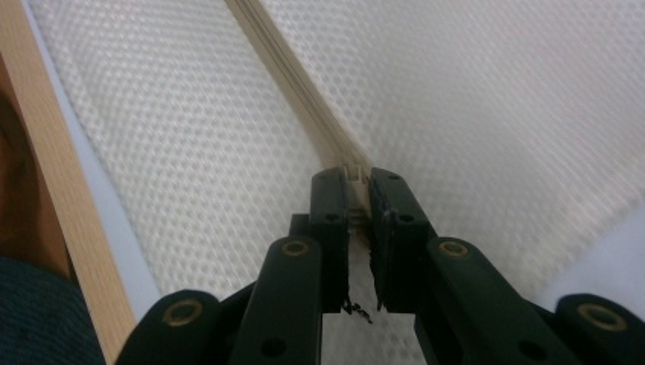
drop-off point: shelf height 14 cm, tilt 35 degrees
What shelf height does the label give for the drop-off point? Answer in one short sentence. The shelf height is 14 cm.
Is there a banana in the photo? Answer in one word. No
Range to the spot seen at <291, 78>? Somewhere near 5 in.
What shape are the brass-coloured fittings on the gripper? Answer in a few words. Round, like rings
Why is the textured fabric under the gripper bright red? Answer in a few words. It's white, not red.
